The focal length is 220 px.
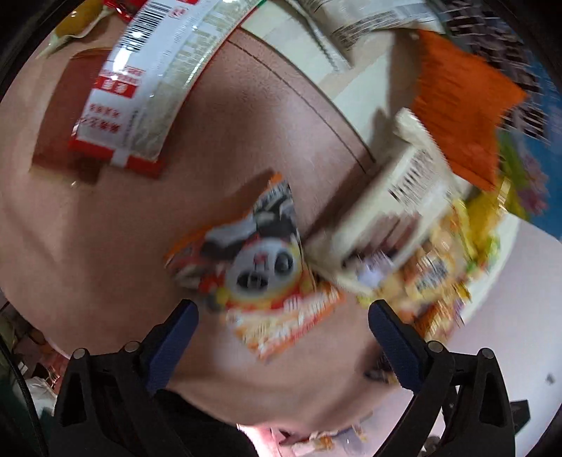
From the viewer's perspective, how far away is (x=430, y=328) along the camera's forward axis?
0.660ft

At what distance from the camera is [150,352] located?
0.062 meters

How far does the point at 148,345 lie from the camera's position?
65 mm

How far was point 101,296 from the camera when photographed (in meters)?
0.099

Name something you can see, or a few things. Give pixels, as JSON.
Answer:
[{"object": "panda packet", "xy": [256, 260]}, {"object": "pink blanket", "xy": [105, 246]}]

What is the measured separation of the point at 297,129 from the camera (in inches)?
4.34

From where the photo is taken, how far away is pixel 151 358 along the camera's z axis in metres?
0.059
